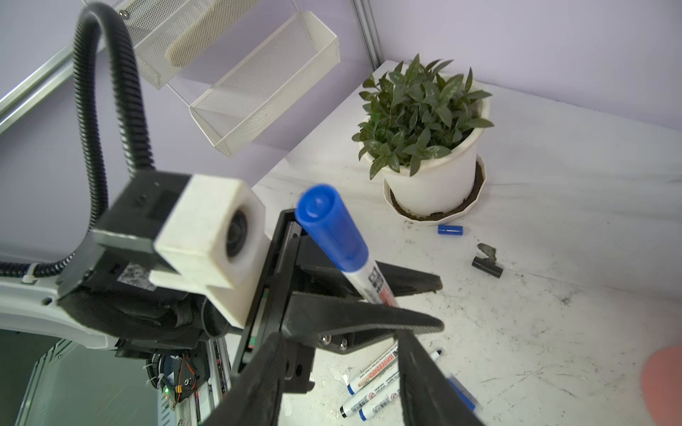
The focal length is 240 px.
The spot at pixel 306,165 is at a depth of 62 centimeters.
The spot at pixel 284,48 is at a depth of 55 centimeters.
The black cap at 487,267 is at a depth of 32 centimeters.
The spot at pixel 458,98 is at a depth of 29 centimeters.
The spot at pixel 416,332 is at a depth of 13 centimeters.
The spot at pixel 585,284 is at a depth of 27 centimeters.
